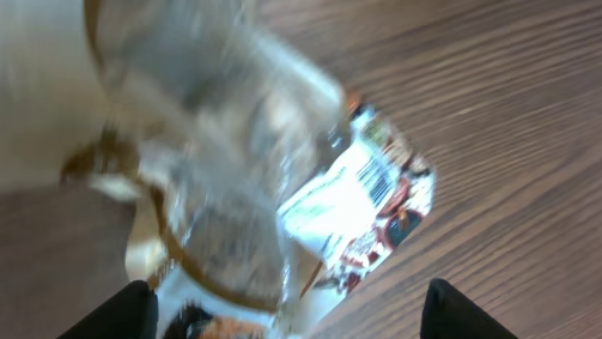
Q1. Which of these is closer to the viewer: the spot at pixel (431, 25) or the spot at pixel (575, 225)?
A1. The spot at pixel (431, 25)

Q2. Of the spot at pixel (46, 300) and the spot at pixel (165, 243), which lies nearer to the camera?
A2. The spot at pixel (165, 243)

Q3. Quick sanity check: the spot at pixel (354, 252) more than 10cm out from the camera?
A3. Yes

